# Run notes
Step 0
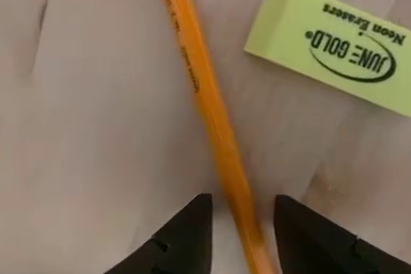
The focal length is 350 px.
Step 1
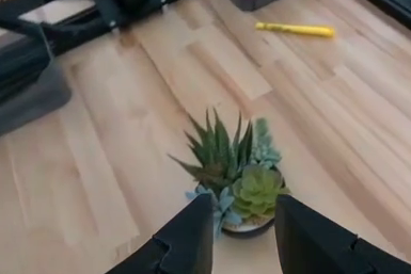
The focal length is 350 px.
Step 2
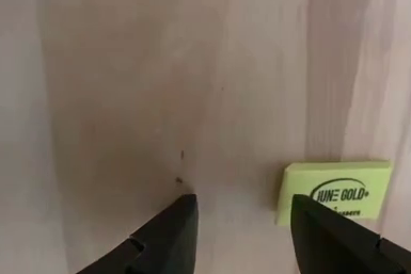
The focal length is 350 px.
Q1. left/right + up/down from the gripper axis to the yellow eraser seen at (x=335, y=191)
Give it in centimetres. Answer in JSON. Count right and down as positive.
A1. {"right_cm": 3, "down_cm": 0}

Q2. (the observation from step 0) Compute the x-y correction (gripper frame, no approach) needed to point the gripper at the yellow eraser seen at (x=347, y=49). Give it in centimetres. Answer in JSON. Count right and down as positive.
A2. {"right_cm": 2, "down_cm": -5}

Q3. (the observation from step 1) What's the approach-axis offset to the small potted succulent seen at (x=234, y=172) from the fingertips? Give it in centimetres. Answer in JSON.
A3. {"estimate_cm": 25}

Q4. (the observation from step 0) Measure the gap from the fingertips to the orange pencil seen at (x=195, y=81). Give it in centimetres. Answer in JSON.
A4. {"estimate_cm": 4}

